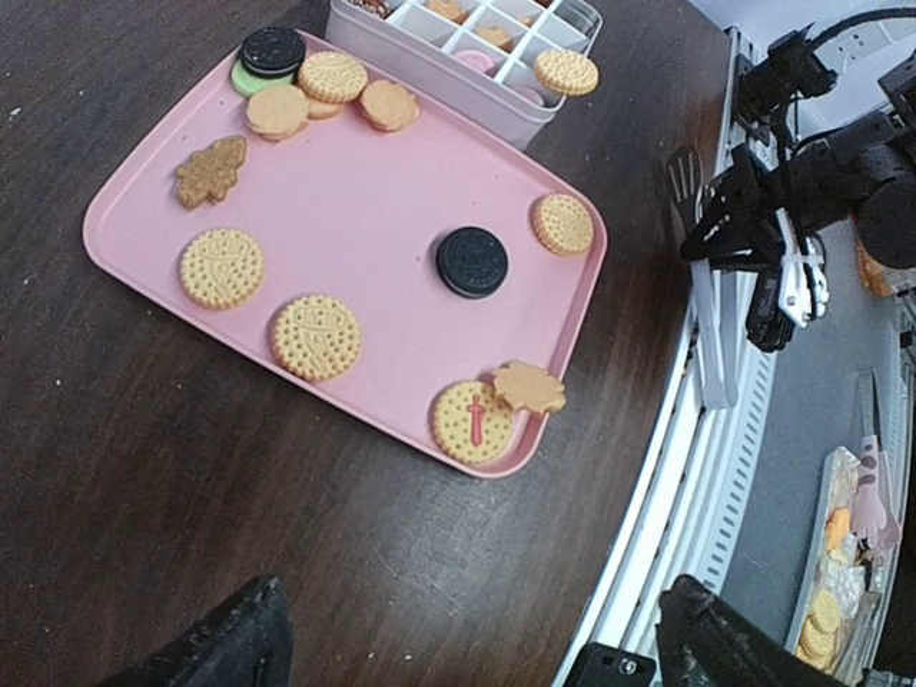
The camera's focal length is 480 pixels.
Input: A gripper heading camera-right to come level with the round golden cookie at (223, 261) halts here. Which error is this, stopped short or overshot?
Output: overshot
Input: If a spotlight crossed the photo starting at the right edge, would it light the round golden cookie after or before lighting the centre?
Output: after
